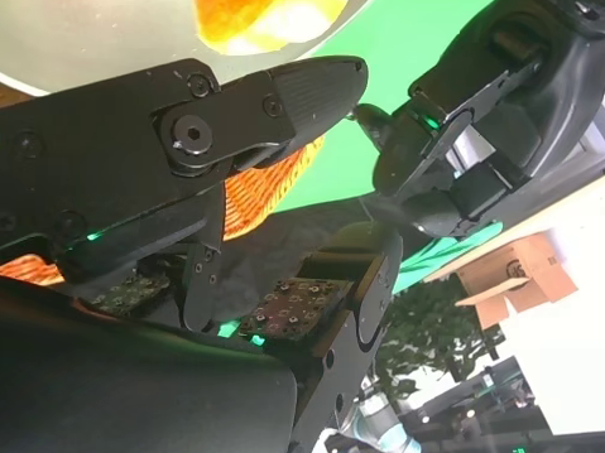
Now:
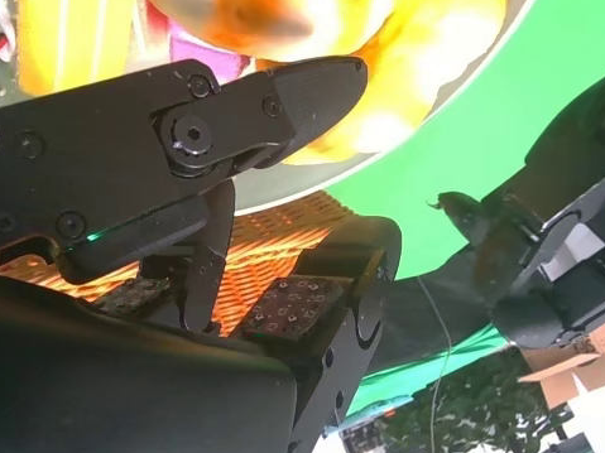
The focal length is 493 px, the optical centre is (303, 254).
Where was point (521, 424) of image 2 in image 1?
[458, 347]
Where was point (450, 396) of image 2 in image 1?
[394, 323]
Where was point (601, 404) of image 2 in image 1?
[531, 329]
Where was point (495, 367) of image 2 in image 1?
[437, 296]
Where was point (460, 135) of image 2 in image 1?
[394, 52]
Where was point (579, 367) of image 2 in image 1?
[510, 291]
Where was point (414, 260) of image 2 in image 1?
[355, 180]
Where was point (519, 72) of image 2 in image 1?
out of view
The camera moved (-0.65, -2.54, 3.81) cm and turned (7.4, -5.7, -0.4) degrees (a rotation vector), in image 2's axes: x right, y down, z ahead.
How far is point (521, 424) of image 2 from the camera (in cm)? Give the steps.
Match in image 1: (458, 347)
Lens distortion: small
Corrected for the turn = (458, 347) rotated by (-7.4, 5.7, 0.4) degrees = (519, 421)
Shift in y = 421 - 424 = -3 px, too small to triangulate
Estimated depth: about 413.4 cm
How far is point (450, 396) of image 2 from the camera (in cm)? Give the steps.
Match in image 1: (394, 323)
Lens distortion: small
Corrected for the turn = (394, 323) rotated by (-7.4, 5.7, 0.4) degrees = (448, 393)
Shift in y = 393 - 396 = -3 px, too small to triangulate
Estimated depth: about 445.5 cm
